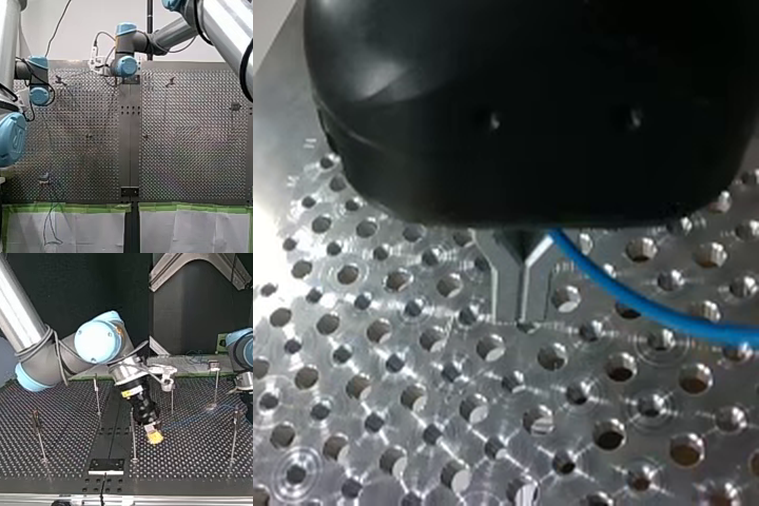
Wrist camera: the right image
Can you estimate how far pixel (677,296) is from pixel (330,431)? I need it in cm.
11.4 centimetres

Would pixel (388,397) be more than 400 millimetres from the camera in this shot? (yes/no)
No

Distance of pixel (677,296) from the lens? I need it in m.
0.194 metres

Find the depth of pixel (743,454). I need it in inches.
6.6 inches

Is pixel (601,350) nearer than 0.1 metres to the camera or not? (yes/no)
No

